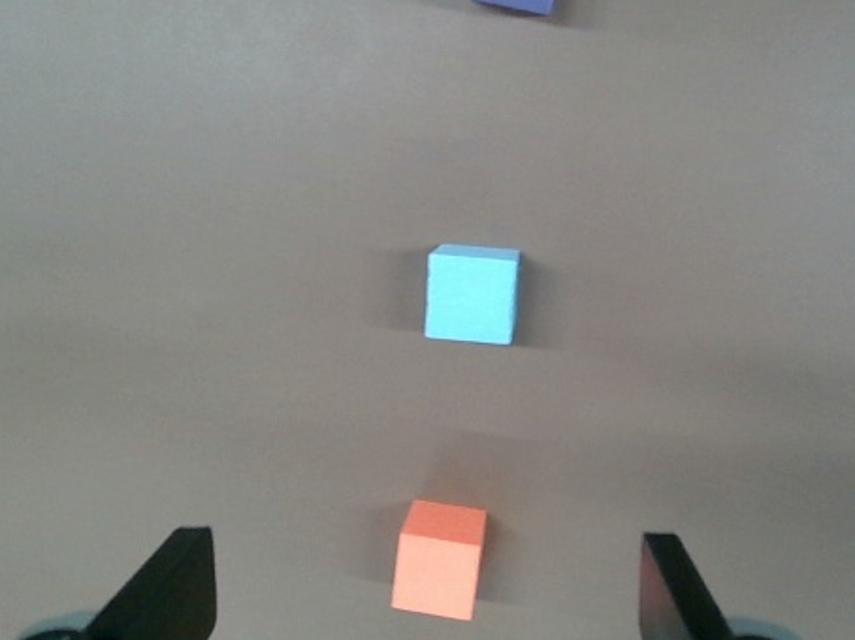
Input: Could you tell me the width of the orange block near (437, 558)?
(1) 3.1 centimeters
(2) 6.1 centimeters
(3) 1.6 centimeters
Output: 2
